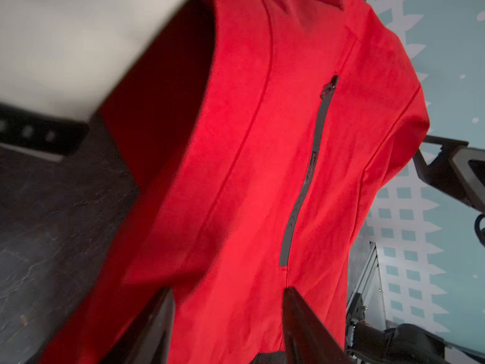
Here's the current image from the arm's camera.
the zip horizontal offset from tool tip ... right 95 mm
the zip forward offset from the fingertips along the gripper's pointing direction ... 150 mm
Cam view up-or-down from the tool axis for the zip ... up
